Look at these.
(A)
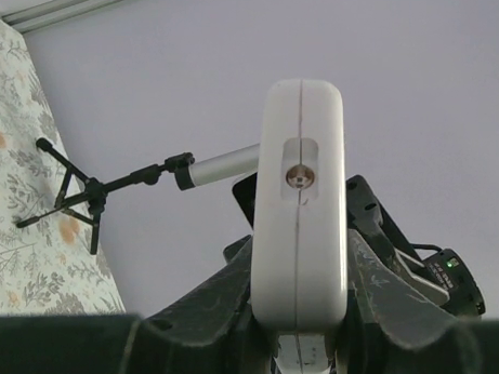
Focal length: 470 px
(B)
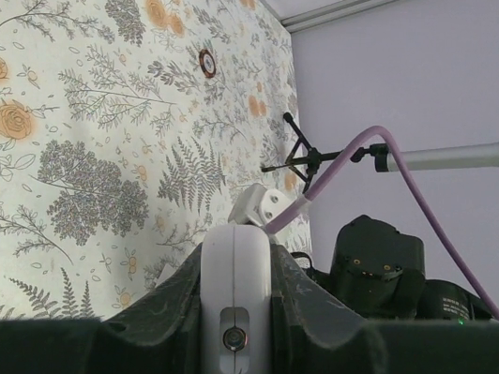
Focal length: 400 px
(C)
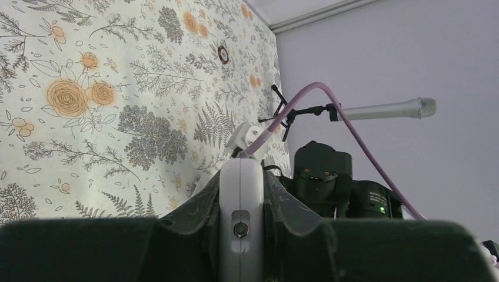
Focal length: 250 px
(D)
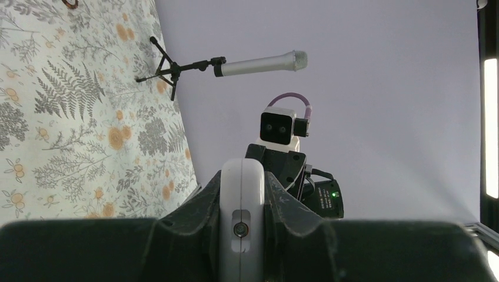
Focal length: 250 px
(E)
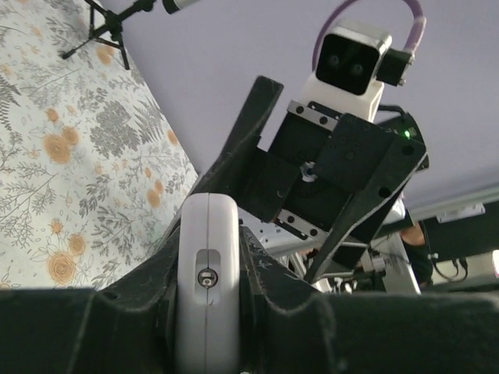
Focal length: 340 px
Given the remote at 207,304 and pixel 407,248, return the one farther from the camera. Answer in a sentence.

Of the remote at 207,304 and pixel 407,248, the camera is farther from pixel 407,248.

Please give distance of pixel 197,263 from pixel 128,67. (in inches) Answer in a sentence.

The vector from pixel 197,263 to pixel 128,67 has a length of 28.6 inches.

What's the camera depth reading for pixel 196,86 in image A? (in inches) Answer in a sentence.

The image puts pixel 196,86 in image A at a depth of 34.0 inches.

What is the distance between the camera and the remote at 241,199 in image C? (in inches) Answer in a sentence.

The depth at the remote at 241,199 in image C is 3.6 inches.

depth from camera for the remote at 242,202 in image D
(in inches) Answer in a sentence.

The camera sees the remote at 242,202 in image D at a depth of 3.5 inches.

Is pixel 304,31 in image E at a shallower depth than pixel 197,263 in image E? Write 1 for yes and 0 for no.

0

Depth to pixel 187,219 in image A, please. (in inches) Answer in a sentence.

Judging by eye, pixel 187,219 in image A is 33.5 inches from the camera.

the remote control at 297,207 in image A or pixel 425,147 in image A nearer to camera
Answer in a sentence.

From the camera's viewpoint, the closer of the remote control at 297,207 in image A and pixel 425,147 in image A is the remote control at 297,207 in image A.

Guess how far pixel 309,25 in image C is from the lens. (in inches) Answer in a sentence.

Pixel 309,25 in image C appears at a camera distance of 35.8 inches.

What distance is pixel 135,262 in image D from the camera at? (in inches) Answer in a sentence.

Pixel 135,262 in image D appears at a camera distance of 1.4 inches.

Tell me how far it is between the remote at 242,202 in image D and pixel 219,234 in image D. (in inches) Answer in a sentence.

In the real scene, the remote at 242,202 in image D and pixel 219,234 in image D are separated by 0.5 inches, point to point.

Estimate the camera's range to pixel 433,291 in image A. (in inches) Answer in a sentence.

Pixel 433,291 in image A lies at roughly 11.3 inches from the camera.

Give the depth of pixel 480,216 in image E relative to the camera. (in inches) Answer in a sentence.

The camera is separated from pixel 480,216 in image E by 36.4 inches.

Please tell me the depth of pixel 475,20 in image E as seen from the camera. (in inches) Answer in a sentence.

The image puts pixel 475,20 in image E at a depth of 26.8 inches.

